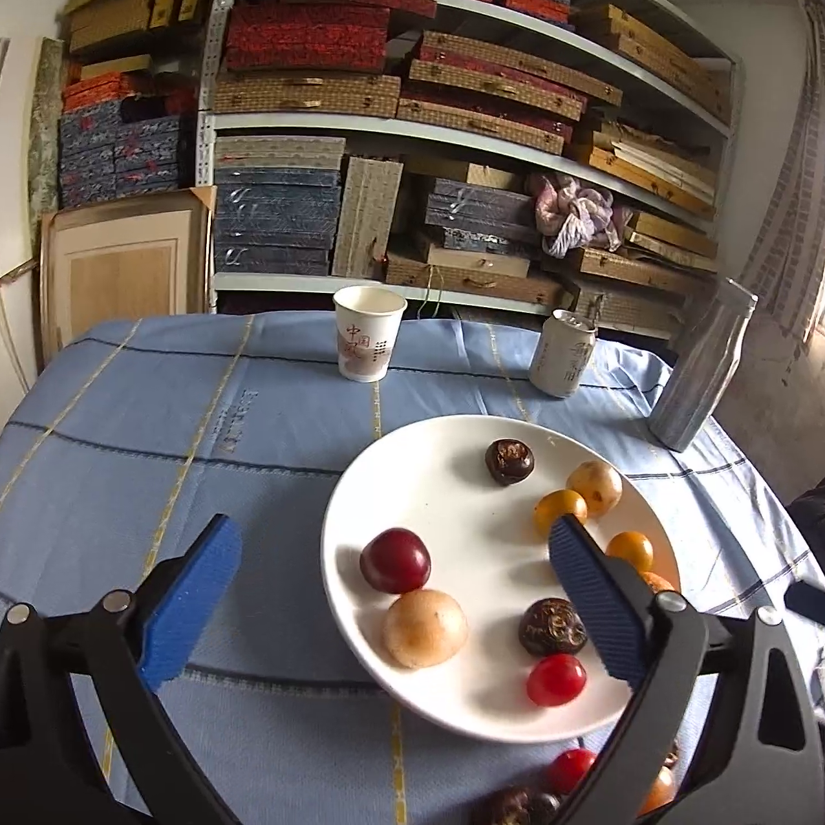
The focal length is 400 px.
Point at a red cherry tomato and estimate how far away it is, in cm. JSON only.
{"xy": [559, 677], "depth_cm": 15.9}
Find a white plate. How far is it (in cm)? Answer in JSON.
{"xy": [423, 479], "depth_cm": 29.8}
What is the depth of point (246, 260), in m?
1.14
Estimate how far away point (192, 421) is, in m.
0.33
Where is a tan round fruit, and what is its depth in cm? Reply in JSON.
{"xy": [426, 624], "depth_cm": 17.8}
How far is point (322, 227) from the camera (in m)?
1.12
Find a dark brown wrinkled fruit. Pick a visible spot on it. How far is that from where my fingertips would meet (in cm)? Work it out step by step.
Where the fingertips would meet: pixel (393, 514), depth ≈ 13.1 cm
Dark brown wrinkled fruit: pixel (509, 458), depth ≈ 30.3 cm
Ahead = object depth - fingertip depth = 30.3 - 13.1 = 17.2 cm
Right of the fingertips ≈ 9.1 cm
Down from the fingertips ≈ 0.3 cm
Distance = sqrt(ahead^2 + right^2 + down^2) = sqrt(17.2^2 + 9.1^2 + 0.3^2) = 19.5 cm
